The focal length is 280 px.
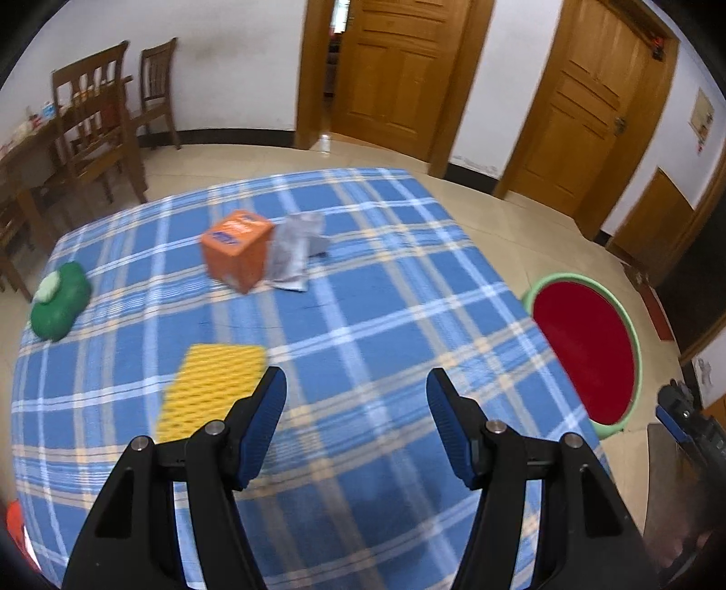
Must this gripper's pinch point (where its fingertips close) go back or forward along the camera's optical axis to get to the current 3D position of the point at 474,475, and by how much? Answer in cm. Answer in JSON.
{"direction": "back", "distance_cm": 7.0}

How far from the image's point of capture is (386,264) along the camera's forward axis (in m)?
0.257

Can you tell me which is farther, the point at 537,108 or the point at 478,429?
the point at 537,108

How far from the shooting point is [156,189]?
4.032 ft

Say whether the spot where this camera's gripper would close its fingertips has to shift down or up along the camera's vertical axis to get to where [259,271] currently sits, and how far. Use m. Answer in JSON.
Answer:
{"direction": "up", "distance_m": 0.058}

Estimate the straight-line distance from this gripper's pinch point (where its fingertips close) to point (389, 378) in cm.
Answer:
6.6

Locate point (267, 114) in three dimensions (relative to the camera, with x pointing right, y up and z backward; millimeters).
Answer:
(-600, 1201, -1444)

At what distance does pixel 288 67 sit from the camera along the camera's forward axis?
1.177m

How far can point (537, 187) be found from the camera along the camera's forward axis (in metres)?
1.649

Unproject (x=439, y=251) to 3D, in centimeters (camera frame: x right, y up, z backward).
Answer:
(8.3, 5.1, -28.1)

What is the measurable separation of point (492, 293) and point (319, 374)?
0.181 metres

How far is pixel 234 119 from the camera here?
4.835ft

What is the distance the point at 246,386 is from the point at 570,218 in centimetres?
251.3

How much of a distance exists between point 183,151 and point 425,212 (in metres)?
2.091

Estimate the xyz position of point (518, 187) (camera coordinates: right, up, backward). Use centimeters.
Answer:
(116.6, 82.9, -169.4)

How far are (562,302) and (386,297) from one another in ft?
1.094

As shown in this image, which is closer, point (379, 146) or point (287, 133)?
point (287, 133)

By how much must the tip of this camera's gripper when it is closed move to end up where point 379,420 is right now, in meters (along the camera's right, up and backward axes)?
(0.013, -0.044, -0.040)

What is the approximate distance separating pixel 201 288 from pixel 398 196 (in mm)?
257

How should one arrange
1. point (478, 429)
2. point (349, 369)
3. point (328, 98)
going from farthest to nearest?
point (328, 98) → point (349, 369) → point (478, 429)

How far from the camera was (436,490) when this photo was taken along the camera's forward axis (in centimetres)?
14.3

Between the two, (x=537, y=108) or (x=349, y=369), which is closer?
(x=349, y=369)

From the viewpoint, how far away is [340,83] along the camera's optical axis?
1.534 meters

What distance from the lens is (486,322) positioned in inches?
9.11

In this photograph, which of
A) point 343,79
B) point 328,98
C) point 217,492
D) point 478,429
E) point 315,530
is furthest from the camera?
point 328,98

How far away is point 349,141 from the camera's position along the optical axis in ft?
5.832

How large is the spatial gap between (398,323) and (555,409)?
0.160m
